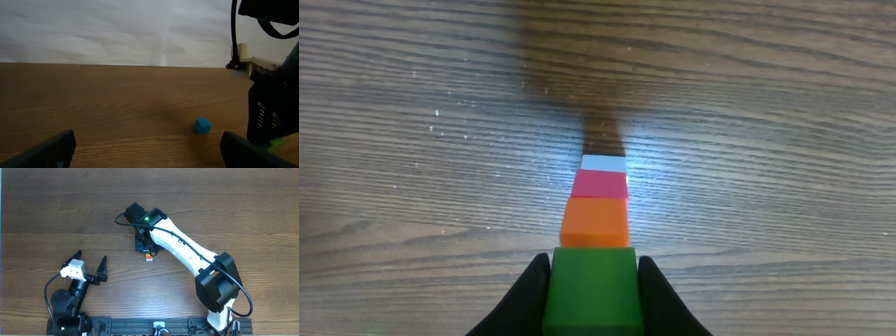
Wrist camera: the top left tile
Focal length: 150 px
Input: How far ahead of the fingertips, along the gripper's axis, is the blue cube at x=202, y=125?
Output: About 0.203 m along the axis.
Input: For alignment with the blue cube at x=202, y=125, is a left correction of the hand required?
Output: Nope.
